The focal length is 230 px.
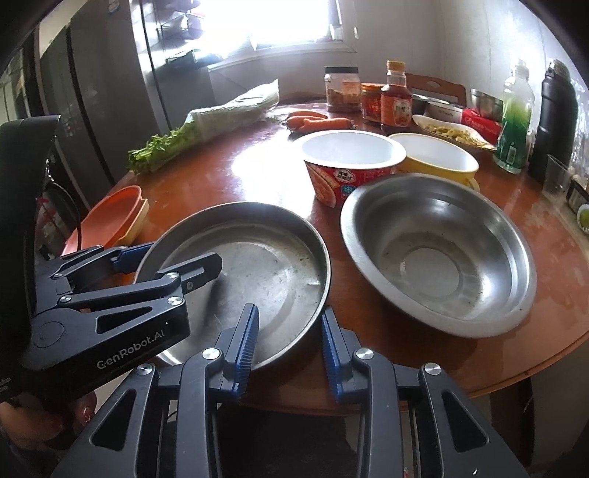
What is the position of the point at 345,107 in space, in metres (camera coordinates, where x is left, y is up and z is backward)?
(-0.146, 0.390, -0.510)

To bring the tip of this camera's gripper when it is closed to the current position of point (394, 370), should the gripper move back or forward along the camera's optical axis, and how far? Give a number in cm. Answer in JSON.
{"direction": "back", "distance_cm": 5.8}

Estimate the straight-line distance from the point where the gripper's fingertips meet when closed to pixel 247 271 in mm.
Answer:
50

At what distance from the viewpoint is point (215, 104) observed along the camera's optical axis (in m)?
1.19

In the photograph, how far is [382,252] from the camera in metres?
0.16

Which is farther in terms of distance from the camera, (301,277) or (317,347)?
(301,277)

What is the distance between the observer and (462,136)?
0.30 metres

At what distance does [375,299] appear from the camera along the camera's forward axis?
0.14m

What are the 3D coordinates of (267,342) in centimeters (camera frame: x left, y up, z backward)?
(1.3, -5.2, -12.2)

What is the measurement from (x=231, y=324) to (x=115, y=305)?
72mm

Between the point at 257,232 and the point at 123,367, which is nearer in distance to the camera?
the point at 123,367

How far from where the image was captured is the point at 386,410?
50mm

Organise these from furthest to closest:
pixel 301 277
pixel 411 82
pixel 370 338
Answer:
pixel 411 82
pixel 301 277
pixel 370 338

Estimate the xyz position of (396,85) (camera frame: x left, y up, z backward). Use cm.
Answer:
(-19.2, 30.4, -29.8)

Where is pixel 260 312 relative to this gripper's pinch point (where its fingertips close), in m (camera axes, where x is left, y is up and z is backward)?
(0.020, -0.002, -0.009)

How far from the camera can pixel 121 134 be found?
0.75 meters

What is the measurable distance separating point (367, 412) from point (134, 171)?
0.55 meters

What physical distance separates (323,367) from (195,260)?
10.1cm

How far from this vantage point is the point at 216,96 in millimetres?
1172

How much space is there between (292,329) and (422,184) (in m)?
0.15

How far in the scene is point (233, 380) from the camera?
0.229 ft

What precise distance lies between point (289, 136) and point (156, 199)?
0.26 meters

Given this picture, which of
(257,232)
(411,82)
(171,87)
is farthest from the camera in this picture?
(411,82)

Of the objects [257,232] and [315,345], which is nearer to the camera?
[315,345]

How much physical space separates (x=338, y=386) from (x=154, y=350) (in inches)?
2.95

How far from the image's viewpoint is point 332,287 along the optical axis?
153mm

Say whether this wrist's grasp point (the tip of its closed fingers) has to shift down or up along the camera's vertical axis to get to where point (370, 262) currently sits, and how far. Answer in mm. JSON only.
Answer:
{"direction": "up", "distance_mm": 31}
